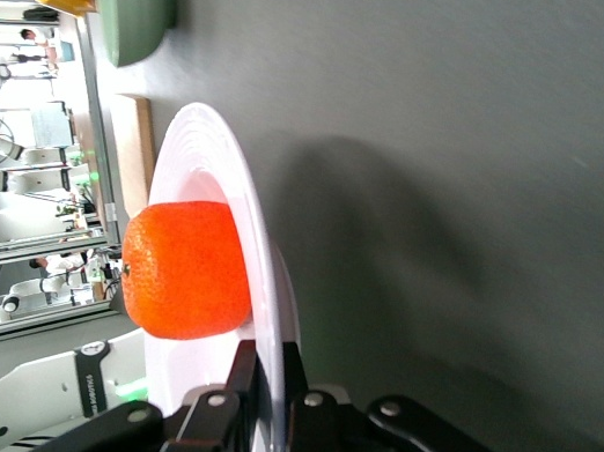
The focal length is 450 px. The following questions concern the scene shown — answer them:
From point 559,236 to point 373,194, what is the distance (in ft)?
0.26

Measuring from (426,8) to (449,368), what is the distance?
12.3cm

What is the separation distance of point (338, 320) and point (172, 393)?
0.13 meters

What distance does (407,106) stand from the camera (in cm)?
15.9

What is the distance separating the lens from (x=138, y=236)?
0.642 feet

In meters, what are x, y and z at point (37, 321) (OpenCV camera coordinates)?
(-0.824, 0.299, 1.372)

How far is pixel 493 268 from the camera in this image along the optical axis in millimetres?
138

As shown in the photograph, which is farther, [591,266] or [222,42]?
[222,42]

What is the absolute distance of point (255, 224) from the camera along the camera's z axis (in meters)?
0.14

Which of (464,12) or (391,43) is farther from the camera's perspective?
(391,43)

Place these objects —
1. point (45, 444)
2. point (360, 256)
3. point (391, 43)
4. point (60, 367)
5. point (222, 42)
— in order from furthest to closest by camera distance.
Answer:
point (60, 367) → point (222, 42) → point (360, 256) → point (391, 43) → point (45, 444)

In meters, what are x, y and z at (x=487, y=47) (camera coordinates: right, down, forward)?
(0.053, -0.051, 0.127)

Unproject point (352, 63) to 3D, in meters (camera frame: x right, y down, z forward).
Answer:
(0.021, -0.067, 0.183)

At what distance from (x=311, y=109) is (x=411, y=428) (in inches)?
6.03

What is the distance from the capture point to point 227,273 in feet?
0.64

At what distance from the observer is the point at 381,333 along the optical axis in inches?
7.70

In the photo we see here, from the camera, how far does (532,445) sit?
135mm

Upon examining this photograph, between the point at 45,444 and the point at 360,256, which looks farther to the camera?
the point at 360,256

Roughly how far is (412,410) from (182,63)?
1.247 feet

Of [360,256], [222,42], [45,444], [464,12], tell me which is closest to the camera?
[45,444]

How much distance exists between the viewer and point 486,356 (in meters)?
0.15

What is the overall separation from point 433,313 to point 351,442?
0.225ft

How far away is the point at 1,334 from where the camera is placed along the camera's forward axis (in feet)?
4.26
